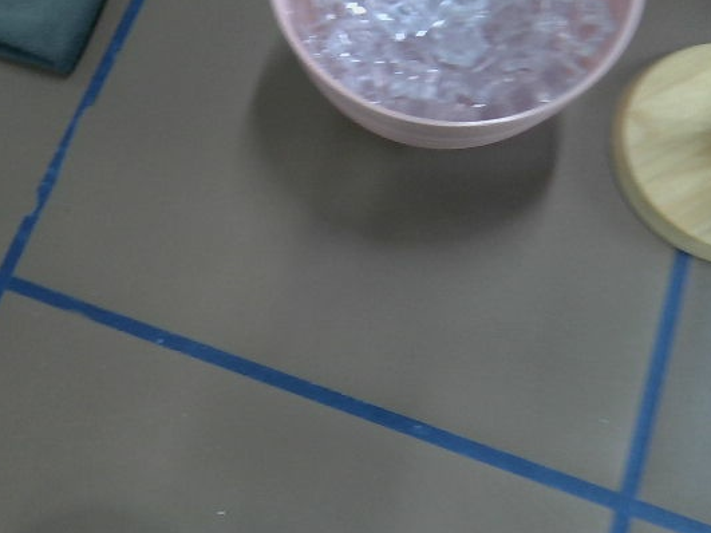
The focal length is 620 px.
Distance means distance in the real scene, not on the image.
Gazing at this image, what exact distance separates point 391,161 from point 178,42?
0.174 metres

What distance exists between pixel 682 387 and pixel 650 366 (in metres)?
0.021

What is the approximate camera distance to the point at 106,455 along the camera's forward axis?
361mm

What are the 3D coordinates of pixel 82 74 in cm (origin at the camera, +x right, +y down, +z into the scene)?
(-19.0, -13.4, 42.8)

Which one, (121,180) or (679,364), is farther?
(121,180)

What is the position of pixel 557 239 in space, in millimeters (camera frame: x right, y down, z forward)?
(127, -17, 395)

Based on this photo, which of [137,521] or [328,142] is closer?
[137,521]

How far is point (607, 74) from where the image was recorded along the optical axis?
426 millimetres

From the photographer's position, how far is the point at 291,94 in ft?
1.388

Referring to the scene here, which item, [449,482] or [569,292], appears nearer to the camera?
[449,482]

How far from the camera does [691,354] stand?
1.231ft

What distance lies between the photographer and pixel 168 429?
0.365m

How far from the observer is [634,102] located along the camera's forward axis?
404mm

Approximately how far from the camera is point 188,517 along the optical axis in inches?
13.84

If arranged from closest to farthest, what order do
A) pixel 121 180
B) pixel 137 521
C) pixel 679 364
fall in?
pixel 137 521
pixel 679 364
pixel 121 180

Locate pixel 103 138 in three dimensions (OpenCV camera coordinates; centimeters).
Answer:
(-17.0, -8.6, 41.5)

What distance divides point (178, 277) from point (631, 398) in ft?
0.932

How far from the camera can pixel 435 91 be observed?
14.50 inches

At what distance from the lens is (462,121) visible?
363 mm

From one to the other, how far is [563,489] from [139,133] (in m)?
0.348

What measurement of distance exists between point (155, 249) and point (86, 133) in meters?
0.099

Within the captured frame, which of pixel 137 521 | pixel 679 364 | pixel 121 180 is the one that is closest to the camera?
pixel 137 521

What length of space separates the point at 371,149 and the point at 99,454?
25.5cm
